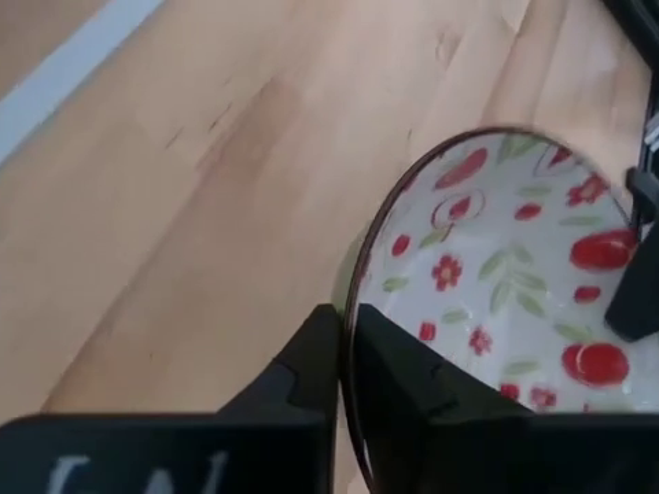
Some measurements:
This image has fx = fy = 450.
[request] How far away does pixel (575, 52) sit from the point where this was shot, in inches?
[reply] About 16.5 in.
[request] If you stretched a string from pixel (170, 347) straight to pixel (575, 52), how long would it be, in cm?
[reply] About 43.6 cm.
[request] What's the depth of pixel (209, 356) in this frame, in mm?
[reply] About 190 mm.
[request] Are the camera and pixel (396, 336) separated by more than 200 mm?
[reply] No.
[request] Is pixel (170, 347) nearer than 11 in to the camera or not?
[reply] Yes.
